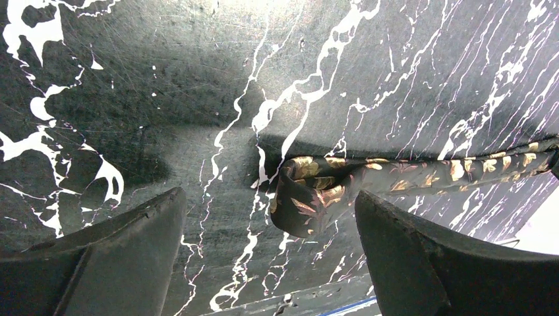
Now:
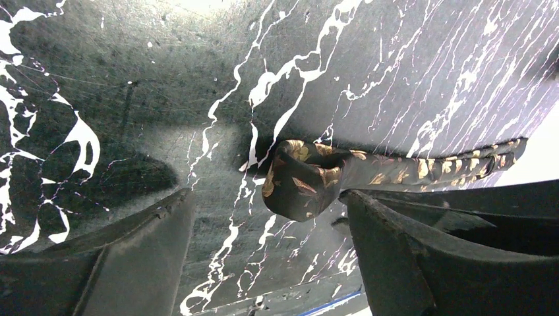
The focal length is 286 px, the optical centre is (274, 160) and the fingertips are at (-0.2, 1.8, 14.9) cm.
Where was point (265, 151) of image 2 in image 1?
[274, 169]
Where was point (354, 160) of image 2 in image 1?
[367, 171]
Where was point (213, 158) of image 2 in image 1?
[224, 179]
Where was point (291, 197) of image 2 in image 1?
[292, 216]
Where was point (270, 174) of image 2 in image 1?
[276, 192]
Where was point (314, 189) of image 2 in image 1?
[313, 208]
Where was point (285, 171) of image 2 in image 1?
[284, 192]
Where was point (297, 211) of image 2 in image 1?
[299, 228]
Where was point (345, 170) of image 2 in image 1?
[356, 183]
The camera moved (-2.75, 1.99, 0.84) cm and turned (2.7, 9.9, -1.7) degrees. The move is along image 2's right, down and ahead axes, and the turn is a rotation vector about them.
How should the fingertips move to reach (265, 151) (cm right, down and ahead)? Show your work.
In image 1: (274, 169)
Lens distortion: small
Without the rotation = (274, 169) rotated by (-2.7, -9.9, 1.7) degrees = (224, 182)
Disparity in x = 224 - 265 = -41 px
Pixels from centre = 224 - 274 = -50 px
Depth = (focal length * move right - pixels from centre * move ahead) / disparity = (286 * (-2.75) - (-50) * 0.84) / (-41) = (-786.5 - (-42)) / (-41) = -744.5 / (-41) = 18.2 cm
Right of the camera = (x - centre x) * depth / focal length = (265 - 274) * 18.2 / 286 = -0.6 cm
Down from the camera = (y - centre y) * depth / focal length = (151 - 160) * 18.2 / 286 = -0.6 cm
From the fingertips = (right, down, depth) - fingertips = (-0.6, -0.6, 18.2) - (-0.2, 1.8, 14.9) = (-0.4, -2.4, 3.3) cm
If I closed now, would that point be between the fingertips? no
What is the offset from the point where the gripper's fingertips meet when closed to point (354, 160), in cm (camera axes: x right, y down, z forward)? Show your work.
In image 1: (367, 171)
Lens distortion: small
Without the rotation = (367, 171) rotated by (-2.7, -9.9, 1.7) degrees = (314, 186)
Disparity in x = 314 - 354 = -40 px
Pixels from centre = 314 - 274 = 40 px
Depth = (focal length * move right - pixels from centre * move ahead) / disparity = (286 * (-2.75) - 40 * 0.84) / (-40) = (-786.5 - 33.6) / (-40) = -820.1 / (-40) = 20.5 cm
Right of the camera = (x - centre x) * depth / focal length = (354 - 274) * 20.5 / 286 = 5.7 cm
Down from the camera = (y - centre y) * depth / focal length = (160 - 160) * 20.5 / 286 = 0.0 cm
From the fingertips = (right, down, depth) - fingertips = (5.7, 0.0, 20.5) - (-0.2, 1.8, 14.9) = (5.9, -1.8, 5.6) cm
If I closed now, would that point be between the fingertips? no
